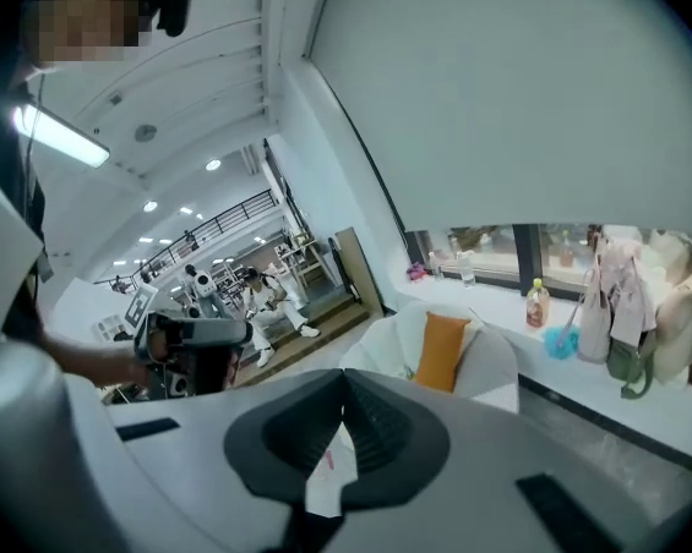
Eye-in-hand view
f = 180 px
Out of the spot at (259, 371) and the spot at (321, 323), closest to the camera is the spot at (259, 371).
In this image, the depth of the spot at (472, 324) is roughly 0.73 metres.
A straight line from the spot at (321, 323) to the spot at (311, 302) would be 0.51 metres long.
The spot at (505, 302) lies at roughly 0.77 metres from the camera.
Of the spot at (385, 173) and the spot at (517, 291), the shallower in depth is the spot at (517, 291).
Relative to the camera, the spot at (311, 302) sits at a depth of 2.72 metres.
